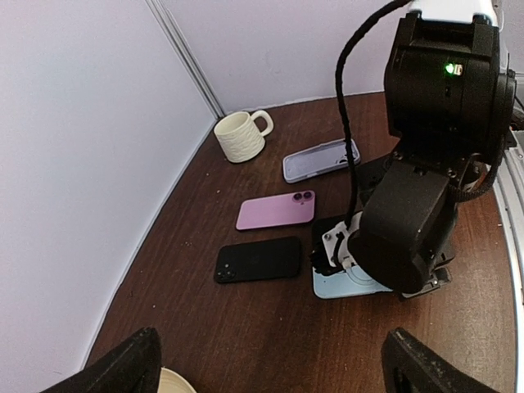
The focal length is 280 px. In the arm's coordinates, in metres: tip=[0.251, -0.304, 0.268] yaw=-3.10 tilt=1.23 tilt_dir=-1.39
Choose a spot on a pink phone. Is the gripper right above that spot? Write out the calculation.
Pink phone: pixel (288, 209)
Going straight down, the gripper lands at: (355, 392)
Offset right in the image ≈ -0.066 m
Offset up in the image ≈ 0.304 m
Image right, in the arm's axes = (cos(yaw), sin(yaw)) = (cos(-3.10), sin(-3.10)) = (-0.999, -0.042)
Image up, in the arm's axes = (-sin(yaw), cos(yaw)) = (0.042, -0.999)
Move = offset right × image right + offset up × image up = -0.066 × (-0.999, -0.042) + 0.304 × (0.042, -0.999) = (0.079, -0.301) m
Goal = tip + move = (0.251, -0.304) + (0.079, -0.301) = (0.330, -0.605) m
Length of the move = √(0.079² + (-0.301)²) = 0.311 m
Lined up (within 0.02 m)? 0.311 ≥ 0.02, so no
